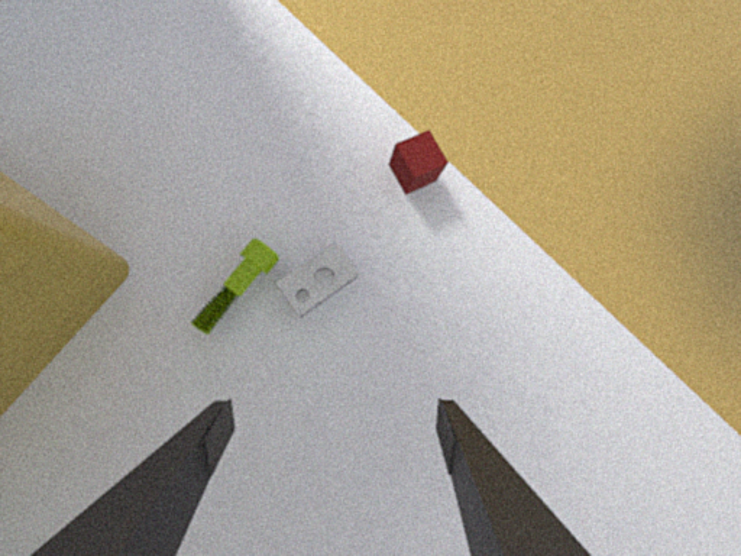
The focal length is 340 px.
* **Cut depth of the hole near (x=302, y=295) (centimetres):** 0.8 centimeters
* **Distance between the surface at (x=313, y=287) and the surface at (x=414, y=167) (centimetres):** 14.9 centimeters
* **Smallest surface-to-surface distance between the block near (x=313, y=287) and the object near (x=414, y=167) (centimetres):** 9.4 centimeters
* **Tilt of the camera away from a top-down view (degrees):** 14°
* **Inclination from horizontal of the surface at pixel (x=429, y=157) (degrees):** 0°
